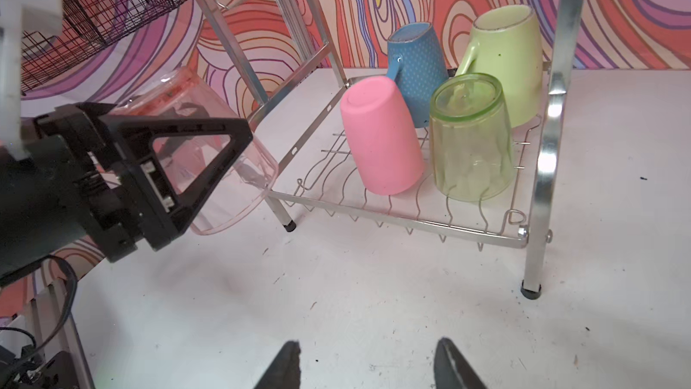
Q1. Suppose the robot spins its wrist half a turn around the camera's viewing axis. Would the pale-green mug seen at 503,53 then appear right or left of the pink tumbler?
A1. left

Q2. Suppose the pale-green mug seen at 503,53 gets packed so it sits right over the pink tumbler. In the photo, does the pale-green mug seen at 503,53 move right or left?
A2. left

